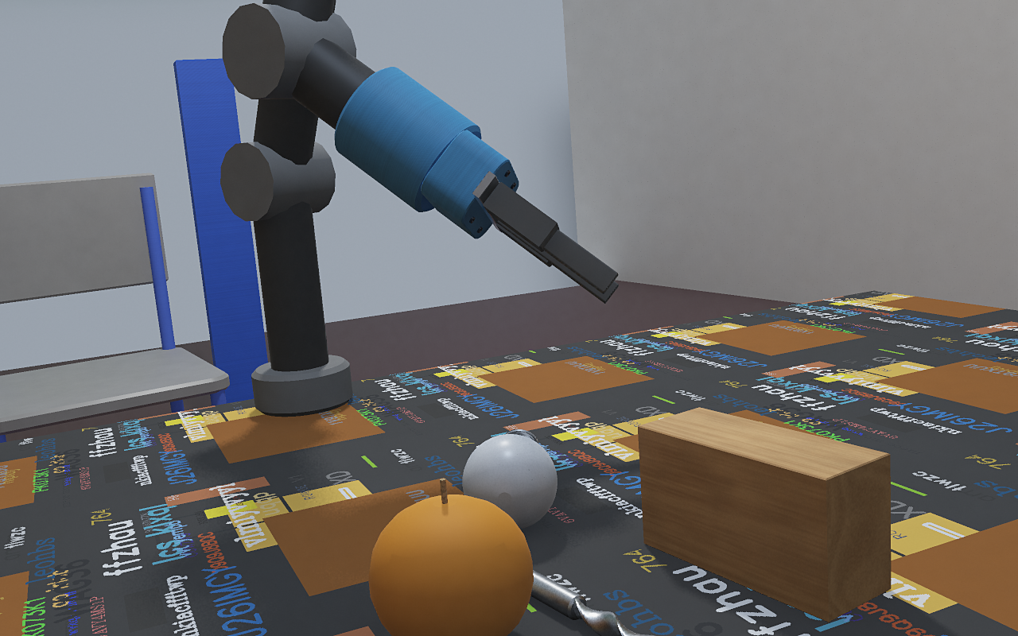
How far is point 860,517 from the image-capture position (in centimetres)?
40.9

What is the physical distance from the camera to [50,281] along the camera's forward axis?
2.022 meters

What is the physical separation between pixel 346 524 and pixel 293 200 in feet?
1.046

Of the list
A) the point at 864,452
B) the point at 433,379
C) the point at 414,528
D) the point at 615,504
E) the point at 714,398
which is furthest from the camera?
the point at 433,379

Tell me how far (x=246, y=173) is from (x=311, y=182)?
0.051 m

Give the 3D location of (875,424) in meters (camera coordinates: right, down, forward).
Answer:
(0.250, 0.073, 0.660)

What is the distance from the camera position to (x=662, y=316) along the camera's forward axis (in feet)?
14.871

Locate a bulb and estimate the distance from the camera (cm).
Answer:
[513,476], 50.2 cm

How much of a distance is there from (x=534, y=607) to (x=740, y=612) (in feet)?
0.298

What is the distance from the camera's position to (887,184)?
408.6 cm

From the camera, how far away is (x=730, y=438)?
0.453m

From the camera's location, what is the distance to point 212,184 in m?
2.965

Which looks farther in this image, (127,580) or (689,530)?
(127,580)

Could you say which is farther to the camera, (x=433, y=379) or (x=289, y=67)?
(x=433, y=379)

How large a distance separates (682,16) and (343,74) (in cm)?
463.6

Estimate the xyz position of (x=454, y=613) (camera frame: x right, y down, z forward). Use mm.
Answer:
(-21, 114, 372)

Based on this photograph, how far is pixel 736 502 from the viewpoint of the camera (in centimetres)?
43.7

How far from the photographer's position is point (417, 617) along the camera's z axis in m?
0.374
